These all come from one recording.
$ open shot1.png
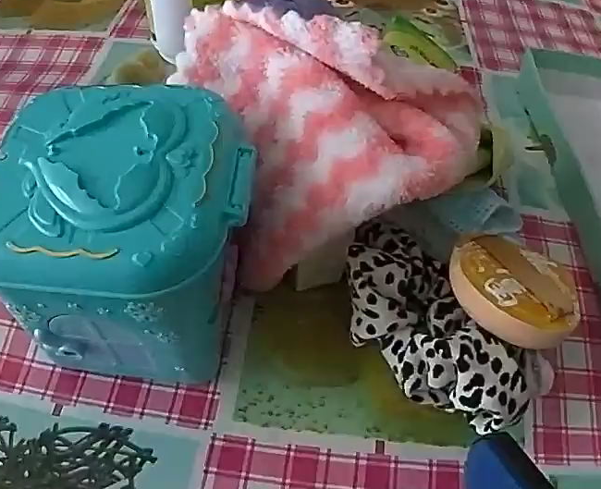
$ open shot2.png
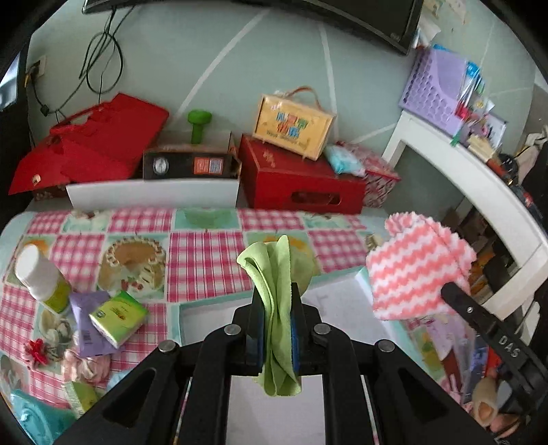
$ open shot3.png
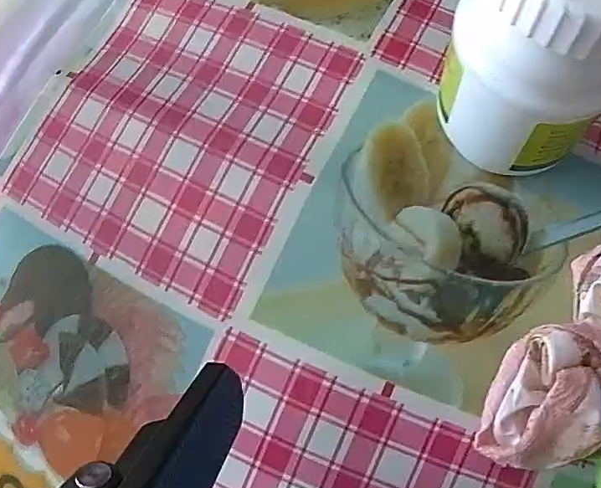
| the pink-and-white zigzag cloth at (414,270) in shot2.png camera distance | 6.5 inches. |
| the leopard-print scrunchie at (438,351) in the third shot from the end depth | 6.6 inches. |
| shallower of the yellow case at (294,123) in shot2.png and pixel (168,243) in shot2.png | Pixel (168,243) in shot2.png. |
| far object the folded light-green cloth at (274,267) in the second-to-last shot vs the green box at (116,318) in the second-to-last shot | The green box. |
